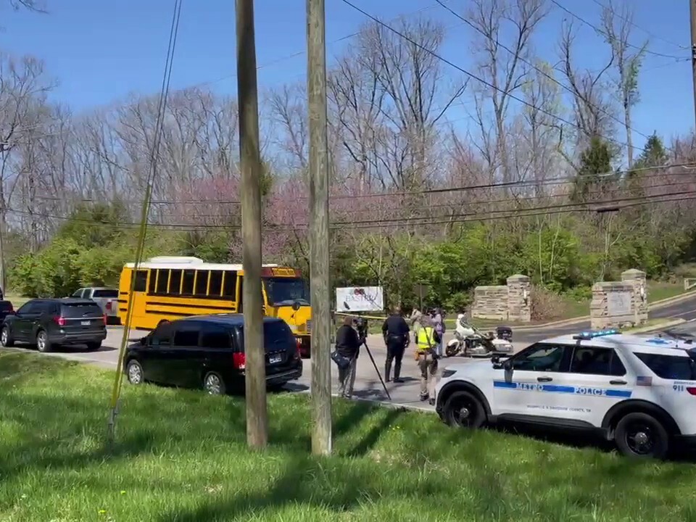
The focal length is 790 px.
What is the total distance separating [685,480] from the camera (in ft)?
29.0

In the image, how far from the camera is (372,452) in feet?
33.0

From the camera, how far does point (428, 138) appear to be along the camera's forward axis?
2204 inches

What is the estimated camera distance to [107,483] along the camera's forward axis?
18.7 ft

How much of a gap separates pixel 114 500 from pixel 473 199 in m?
45.6

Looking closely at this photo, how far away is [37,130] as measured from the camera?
5722cm

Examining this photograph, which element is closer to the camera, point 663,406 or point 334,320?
point 663,406

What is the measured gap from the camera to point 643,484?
850 cm

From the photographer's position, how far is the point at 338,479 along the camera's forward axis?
20.4 feet

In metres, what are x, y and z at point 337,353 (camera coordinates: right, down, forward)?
(-0.20, 1.82, 15.56)

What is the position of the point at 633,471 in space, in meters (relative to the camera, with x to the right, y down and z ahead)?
(3.37, 2.49, 9.16)

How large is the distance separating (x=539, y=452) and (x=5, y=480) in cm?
669

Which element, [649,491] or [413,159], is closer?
[649,491]

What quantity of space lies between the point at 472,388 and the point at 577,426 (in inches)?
70.1

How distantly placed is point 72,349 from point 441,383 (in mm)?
16787

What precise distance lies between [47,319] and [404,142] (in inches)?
1421

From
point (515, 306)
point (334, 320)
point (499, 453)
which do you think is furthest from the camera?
point (515, 306)

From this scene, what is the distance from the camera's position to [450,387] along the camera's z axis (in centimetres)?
1241

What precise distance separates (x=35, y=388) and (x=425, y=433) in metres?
7.39

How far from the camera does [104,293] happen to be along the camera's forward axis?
34753 millimetres

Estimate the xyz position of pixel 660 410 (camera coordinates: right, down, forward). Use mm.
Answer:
(4136, 1980, 10249)

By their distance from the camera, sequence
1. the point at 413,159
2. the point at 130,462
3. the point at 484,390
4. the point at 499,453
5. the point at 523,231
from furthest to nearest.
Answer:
the point at 413,159, the point at 523,231, the point at 484,390, the point at 499,453, the point at 130,462

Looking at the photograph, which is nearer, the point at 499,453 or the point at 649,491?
the point at 649,491
